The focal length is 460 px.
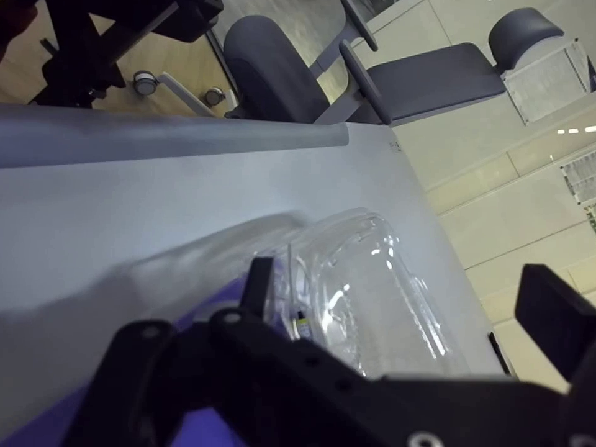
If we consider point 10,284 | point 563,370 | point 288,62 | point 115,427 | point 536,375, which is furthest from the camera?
point 536,375

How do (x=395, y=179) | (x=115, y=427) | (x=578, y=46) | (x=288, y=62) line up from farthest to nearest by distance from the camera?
(x=578, y=46), (x=288, y=62), (x=395, y=179), (x=115, y=427)

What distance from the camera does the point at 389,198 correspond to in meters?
0.650

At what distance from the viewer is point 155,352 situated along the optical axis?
10.1 cm

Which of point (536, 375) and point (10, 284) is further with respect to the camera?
point (536, 375)

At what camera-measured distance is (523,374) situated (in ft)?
14.663

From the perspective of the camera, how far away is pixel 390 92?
1362 mm

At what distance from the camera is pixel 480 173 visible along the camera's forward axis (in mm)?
4495

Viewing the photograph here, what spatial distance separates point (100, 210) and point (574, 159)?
488.3 centimetres

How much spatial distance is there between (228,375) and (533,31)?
4.746 feet

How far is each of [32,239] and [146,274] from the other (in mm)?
51

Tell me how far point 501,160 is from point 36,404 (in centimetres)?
480.3

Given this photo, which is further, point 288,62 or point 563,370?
point 288,62

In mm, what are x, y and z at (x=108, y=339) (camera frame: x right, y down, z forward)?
(-73, 45, 179)

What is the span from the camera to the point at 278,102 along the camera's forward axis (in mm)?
1375

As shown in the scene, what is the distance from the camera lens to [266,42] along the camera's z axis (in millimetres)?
1478

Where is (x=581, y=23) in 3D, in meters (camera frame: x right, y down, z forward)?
(2.578, -1.818, 4.071)

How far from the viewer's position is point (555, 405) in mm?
82

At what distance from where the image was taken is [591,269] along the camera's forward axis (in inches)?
168.39

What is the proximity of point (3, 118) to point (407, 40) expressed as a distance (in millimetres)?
4585

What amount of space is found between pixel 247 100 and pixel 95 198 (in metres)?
1.252

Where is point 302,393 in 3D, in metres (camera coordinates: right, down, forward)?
(0.001, 0.031, 0.084)

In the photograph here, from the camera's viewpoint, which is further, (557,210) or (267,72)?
(557,210)
